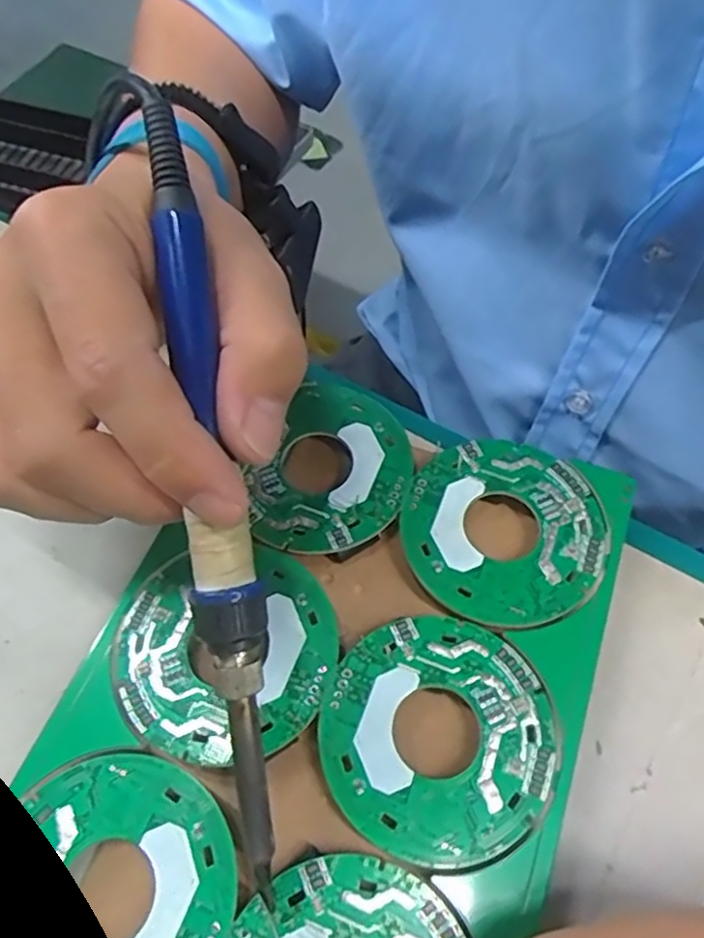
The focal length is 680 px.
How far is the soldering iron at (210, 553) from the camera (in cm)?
17.9
